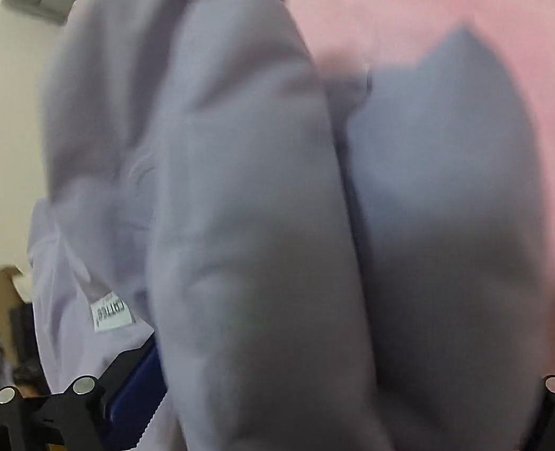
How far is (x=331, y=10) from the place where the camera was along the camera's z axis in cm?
16.9

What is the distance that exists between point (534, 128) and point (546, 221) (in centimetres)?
3.7

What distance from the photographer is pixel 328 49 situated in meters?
0.17

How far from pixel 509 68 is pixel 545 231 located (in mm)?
71

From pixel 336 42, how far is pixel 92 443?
203mm

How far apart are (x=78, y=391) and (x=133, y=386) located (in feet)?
0.06

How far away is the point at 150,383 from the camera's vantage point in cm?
8.5

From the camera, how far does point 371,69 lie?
14.8 cm

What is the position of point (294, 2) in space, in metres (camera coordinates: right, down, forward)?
(0.007, -0.159, 0.194)

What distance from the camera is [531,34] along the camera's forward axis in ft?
0.30

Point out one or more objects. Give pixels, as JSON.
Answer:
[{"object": "white label", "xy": [111, 316]}]

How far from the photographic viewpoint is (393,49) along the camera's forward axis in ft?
0.46

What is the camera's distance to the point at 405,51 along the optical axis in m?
0.14

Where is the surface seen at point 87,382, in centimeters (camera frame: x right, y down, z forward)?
(-5.4, 4.2, 7.1)

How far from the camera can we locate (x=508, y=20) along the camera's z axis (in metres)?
0.10
